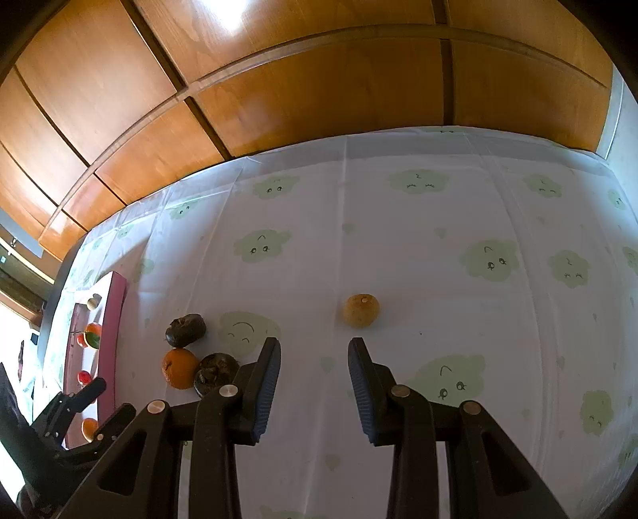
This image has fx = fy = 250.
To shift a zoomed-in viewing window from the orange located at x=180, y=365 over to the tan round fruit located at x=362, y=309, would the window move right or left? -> right
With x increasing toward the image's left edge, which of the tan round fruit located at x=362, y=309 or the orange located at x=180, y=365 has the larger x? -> the orange
